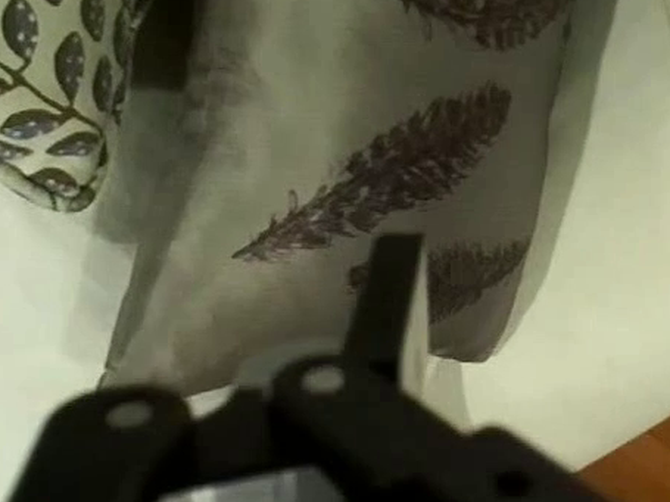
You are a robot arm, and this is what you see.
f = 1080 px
From this vantage point, how far off is point (221, 140), in centimeters?
Answer:
About 42.6 cm
depth of the gray pillow at (382, 21)
Answer in centimeters.
Answer:
About 42.4 cm
Please tell me whether point (348, 387) or point (92, 217) is farther from the camera.
Answer:
Point (92, 217)
So which is further, point (654, 339) or point (27, 421)?
Answer:
Point (654, 339)
What's the distance to point (199, 195) from the camera position, in centimeters?
Answer:
About 42.8 cm
Measure point (27, 421) to the gray pillow at (382, 21), straight line. Answer in centimeters.
Answer:
About 22.4 cm
